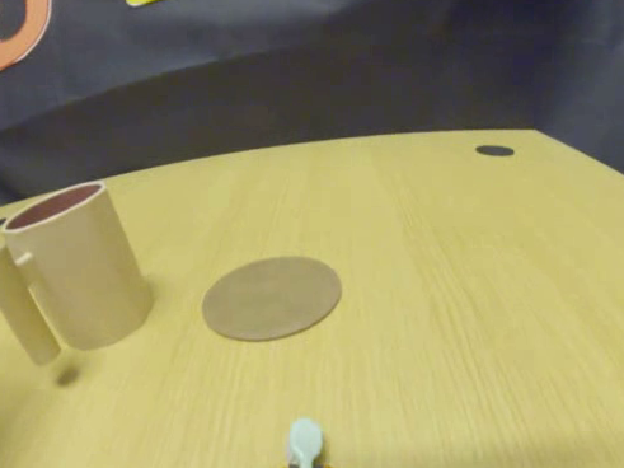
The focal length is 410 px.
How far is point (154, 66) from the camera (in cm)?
54.9
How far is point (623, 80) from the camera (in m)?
0.458
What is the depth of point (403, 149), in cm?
54.5
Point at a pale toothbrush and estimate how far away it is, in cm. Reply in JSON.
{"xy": [305, 444], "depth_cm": 15.3}
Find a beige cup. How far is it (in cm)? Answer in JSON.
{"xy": [81, 266], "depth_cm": 21.2}
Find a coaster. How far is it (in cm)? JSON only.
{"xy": [272, 298], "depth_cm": 26.6}
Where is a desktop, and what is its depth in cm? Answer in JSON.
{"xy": [577, 330], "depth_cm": 19.7}
